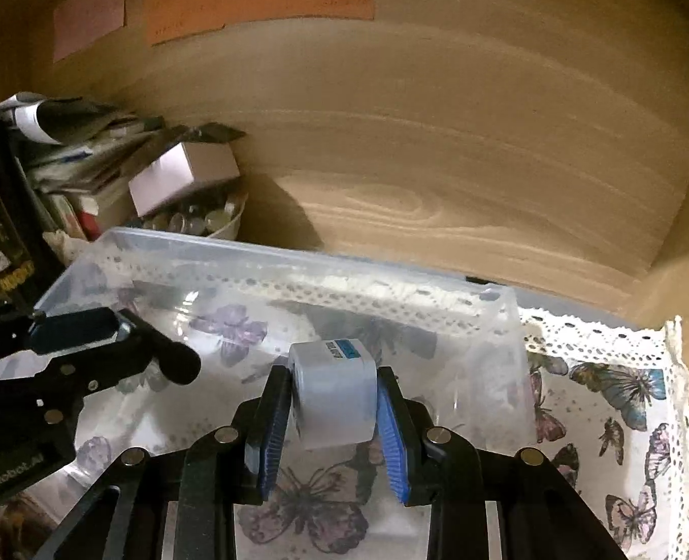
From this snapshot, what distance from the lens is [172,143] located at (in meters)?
0.200

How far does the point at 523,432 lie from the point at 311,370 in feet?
0.268

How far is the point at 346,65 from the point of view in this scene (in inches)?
7.57

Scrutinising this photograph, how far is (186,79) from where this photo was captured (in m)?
0.213

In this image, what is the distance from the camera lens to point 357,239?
0.291 metres

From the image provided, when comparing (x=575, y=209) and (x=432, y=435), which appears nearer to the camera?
(x=432, y=435)

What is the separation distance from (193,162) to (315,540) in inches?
9.83

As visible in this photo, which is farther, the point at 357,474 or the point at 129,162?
the point at 129,162

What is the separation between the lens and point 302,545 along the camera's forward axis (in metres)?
0.109

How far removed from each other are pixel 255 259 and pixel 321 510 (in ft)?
0.446

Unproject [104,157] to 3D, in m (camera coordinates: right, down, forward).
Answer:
(-0.182, -0.099, 0.176)

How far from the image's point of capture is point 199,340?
19.6cm

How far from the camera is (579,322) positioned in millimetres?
204

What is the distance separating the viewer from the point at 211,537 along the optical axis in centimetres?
3.9

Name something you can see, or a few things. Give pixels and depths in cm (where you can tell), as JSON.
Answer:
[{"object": "bin", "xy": [287, 263]}, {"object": "butterfly-print cloth", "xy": [612, 406]}, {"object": "blue label", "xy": [347, 349], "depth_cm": 11.7}]

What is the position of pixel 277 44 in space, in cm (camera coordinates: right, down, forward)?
(-4.8, -18.2, 18.7)

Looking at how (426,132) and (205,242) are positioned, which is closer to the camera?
(205,242)

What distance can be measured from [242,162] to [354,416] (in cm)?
24.1
